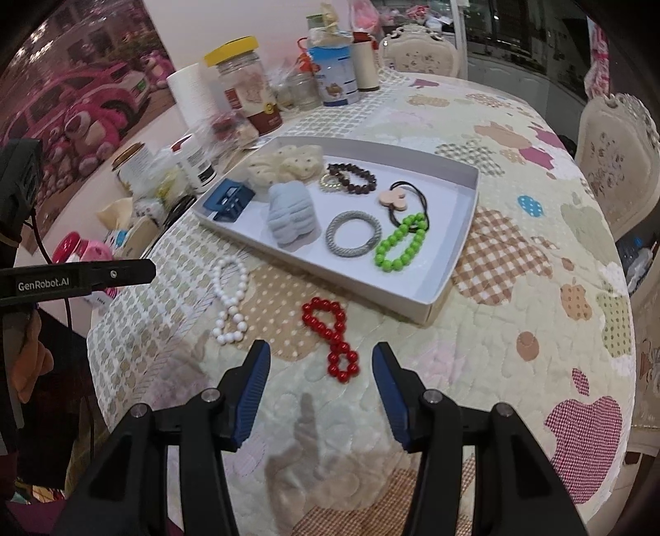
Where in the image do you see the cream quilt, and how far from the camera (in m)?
(515,330), 0.164 m

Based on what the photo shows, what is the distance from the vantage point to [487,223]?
0.229 metres

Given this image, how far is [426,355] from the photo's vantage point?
0.177 metres

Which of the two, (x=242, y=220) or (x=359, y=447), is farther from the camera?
(x=242, y=220)

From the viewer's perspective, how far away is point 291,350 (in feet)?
0.679

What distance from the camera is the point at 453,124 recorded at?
373 millimetres

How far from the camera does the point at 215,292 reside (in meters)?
0.256

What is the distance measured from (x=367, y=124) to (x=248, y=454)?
0.539 meters

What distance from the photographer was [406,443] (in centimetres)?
6.4

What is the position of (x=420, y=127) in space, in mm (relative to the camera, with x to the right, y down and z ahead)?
(191, -289, 381)

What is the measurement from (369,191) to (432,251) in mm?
116

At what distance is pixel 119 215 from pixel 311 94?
54.4cm

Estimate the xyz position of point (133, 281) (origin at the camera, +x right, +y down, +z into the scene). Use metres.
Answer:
(-0.134, 0.000, 0.148)

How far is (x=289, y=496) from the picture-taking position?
0.137 meters

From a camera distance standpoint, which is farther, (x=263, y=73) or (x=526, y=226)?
(x=263, y=73)

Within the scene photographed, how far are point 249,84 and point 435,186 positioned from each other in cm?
44.9

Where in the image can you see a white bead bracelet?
(231, 297)

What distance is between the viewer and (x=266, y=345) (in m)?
0.116

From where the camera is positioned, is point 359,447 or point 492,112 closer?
point 359,447
